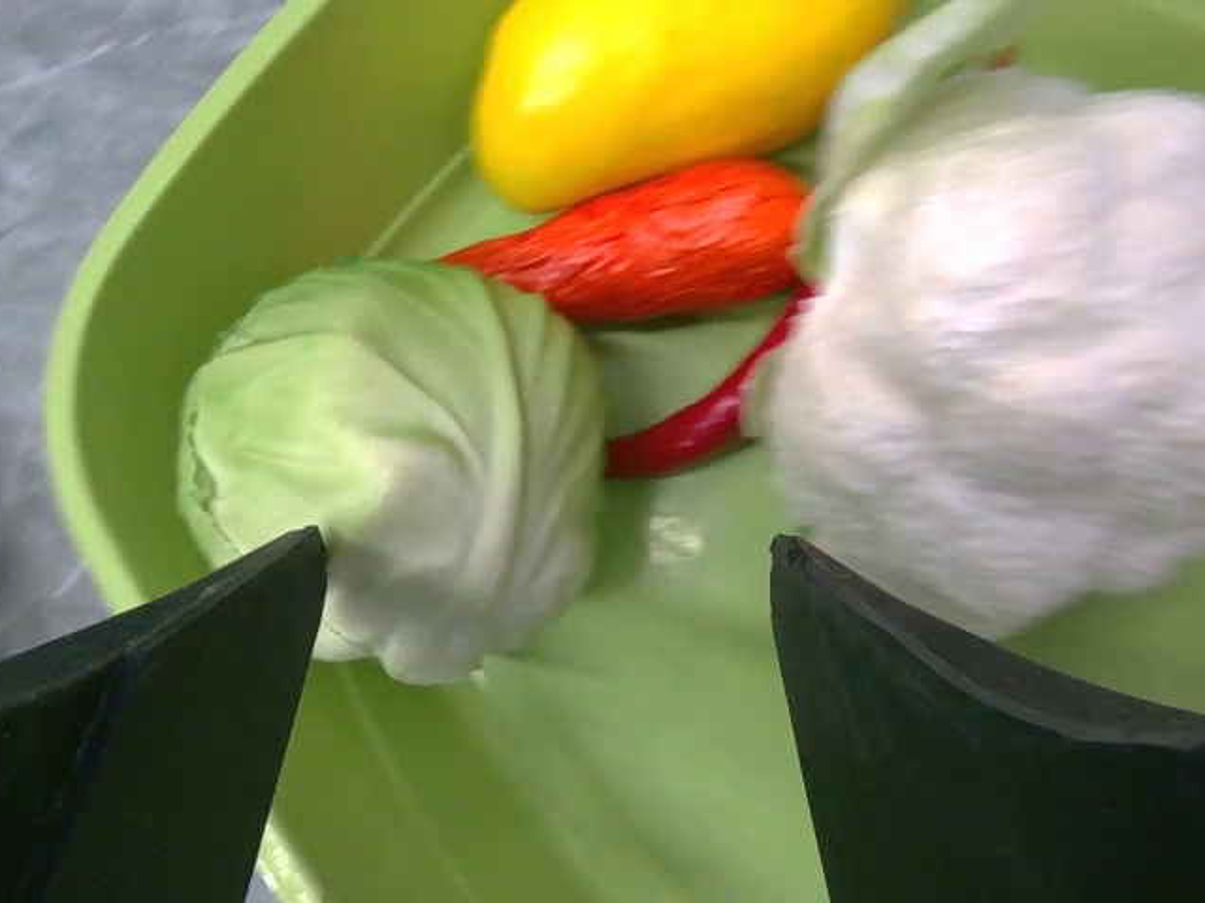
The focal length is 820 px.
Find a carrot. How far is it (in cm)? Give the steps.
Position in the image: (667, 245)
Edges: (614, 192), (655, 316)
Span in pixels = √((655 − 614)² + (316 − 192)²) = 131 px
Real span ≈ 3.3 cm
Depth = focal length × real span ÷ span in pixels = 820 × 3.3 ÷ 131 = 20.7 cm
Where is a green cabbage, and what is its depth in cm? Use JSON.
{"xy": [396, 403], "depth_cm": 16.2}
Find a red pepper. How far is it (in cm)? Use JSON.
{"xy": [695, 433], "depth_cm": 21.6}
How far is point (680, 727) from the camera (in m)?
0.222
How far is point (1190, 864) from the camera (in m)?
0.051
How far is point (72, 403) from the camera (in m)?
0.185
